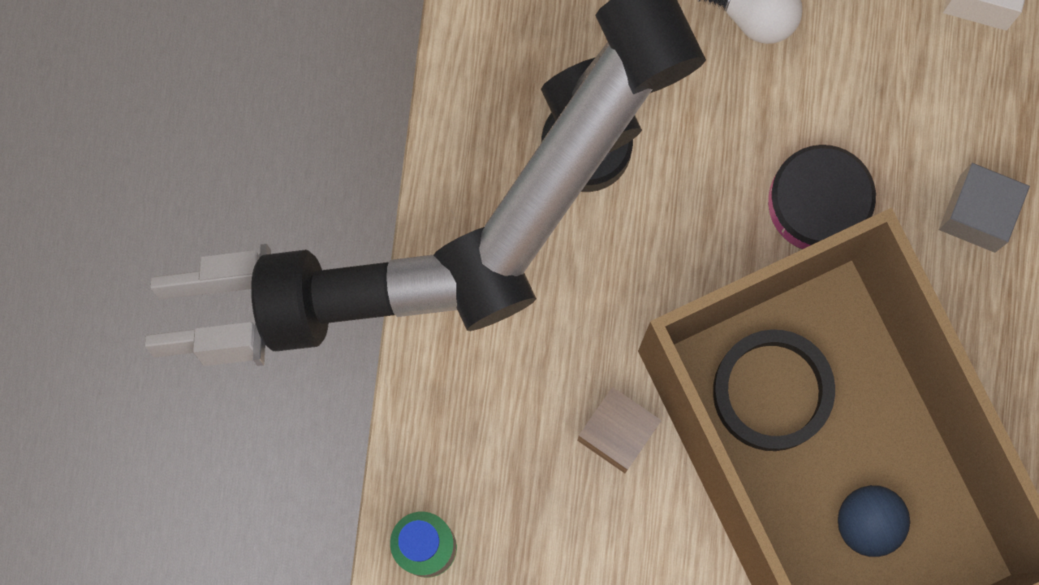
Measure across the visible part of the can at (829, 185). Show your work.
True size ≈ 8.8 cm
Edge pixels: (770, 214), (867, 168)
Apparent size = √((867 - 770)² + (214 - 168)²) = 107 px
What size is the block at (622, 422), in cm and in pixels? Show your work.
True size ≈ 5.0 cm
Edge pixels: (600, 456), (636, 403)
Apparent size = √((636 - 600)² + (456 - 403)²) = 64 px
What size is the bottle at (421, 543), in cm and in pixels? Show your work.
True size ≈ 5.3 cm
Edge pixels: (399, 521), (447, 569)
Apparent size = √((447 - 399)² + (569 - 521)²) = 68 px
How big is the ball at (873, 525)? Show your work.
True size ≈ 5.5 cm
Edge pixels: (873, 485), (873, 556)
Apparent size = 556 - 485 = 71 px
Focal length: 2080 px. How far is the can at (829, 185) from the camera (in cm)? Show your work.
Depth = focal length × true size / apparent size = 2080 × 8.8 / 107 = 171.1 cm
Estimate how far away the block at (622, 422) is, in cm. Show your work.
Depth = focal length × true size / apparent size = 2080 × 5.0 / 64 = 162.5 cm
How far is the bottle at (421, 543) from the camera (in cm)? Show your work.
Depth = focal length × true size / apparent size = 2080 × 5.3 / 68 = 162.1 cm
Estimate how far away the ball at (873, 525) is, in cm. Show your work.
Depth = focal length × true size / apparent size = 2080 × 5.5 / 71 = 161.1 cm
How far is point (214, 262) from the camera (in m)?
1.608
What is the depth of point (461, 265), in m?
1.537
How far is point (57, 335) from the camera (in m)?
2.434
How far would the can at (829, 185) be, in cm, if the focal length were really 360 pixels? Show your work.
Depth = focal length × true size / apparent size = 360 × 8.8 / 107 = 29.6 cm
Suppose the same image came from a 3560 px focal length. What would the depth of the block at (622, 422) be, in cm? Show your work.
Depth = focal length × true size / apparent size = 3560 × 5.0 / 64 = 278.1 cm
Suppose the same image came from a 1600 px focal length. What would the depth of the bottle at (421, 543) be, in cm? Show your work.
Depth = focal length × true size / apparent size = 1600 × 5.3 / 68 = 124.7 cm
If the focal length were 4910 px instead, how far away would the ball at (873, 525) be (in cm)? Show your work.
Depth = focal length × true size / apparent size = 4910 × 5.5 / 71 = 380.4 cm
